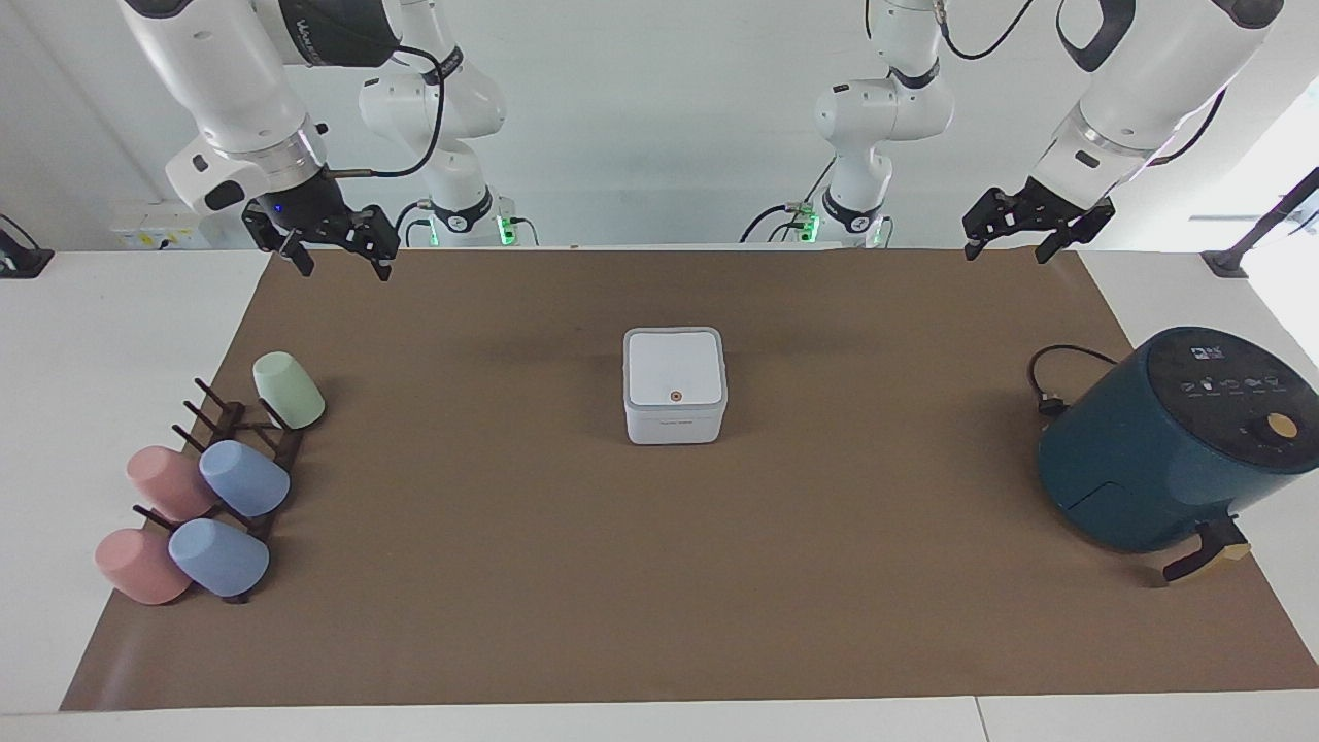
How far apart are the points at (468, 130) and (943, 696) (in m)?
1.134
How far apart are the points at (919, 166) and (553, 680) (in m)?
1.709
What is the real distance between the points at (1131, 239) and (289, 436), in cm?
253.1
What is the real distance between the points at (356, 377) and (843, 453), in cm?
80.7
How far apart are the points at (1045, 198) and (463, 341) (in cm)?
88.0
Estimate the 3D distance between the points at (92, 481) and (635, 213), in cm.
143.8
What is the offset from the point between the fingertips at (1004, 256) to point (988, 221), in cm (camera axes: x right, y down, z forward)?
-5.8, -2.6, -7.5
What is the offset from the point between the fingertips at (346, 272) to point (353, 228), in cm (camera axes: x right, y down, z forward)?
5.0, -3.3, -8.5
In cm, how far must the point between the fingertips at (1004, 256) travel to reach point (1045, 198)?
13.1
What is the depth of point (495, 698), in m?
0.783
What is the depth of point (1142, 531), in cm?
84.0
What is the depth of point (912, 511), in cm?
93.6
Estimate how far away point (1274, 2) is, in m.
0.477
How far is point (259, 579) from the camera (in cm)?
84.0
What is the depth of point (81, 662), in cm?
79.8
